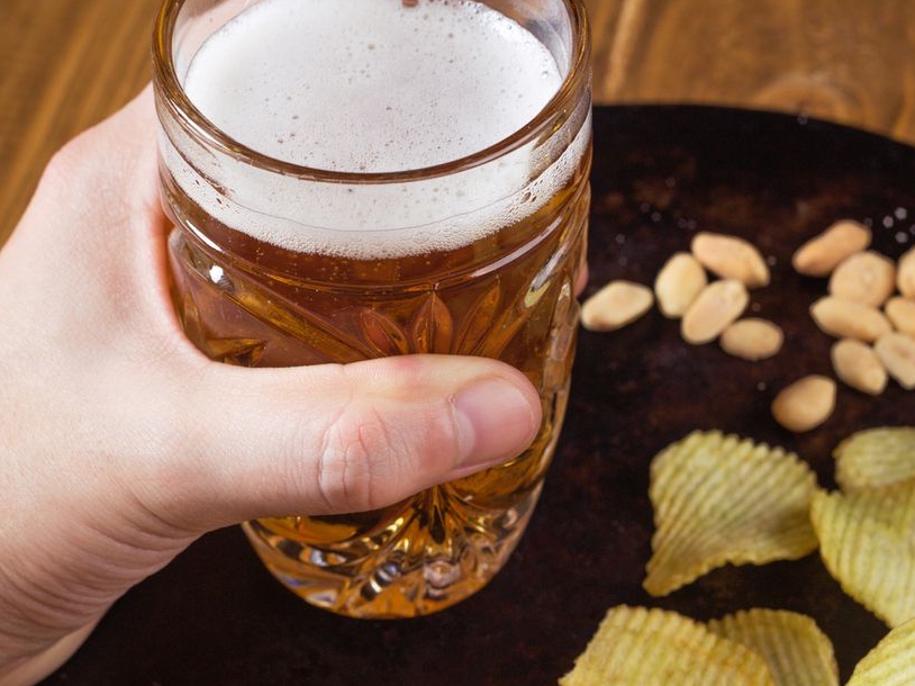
The distance of the white foam head seen at 372,116 from the glass rim seen at 411,174 is about 4 centimetres.
